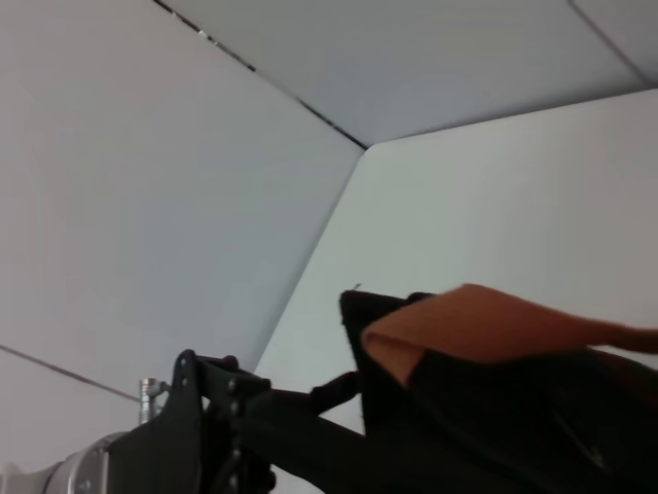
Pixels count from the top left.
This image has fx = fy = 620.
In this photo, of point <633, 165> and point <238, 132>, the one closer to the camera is point <633, 165>.
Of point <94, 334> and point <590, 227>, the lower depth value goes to point <590, 227>.
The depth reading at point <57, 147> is 66 centimeters.
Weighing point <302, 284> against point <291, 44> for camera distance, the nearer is point <291, 44>.
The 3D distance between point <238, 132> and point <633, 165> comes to 46 centimeters.
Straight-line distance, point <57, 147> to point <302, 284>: 32 centimeters.
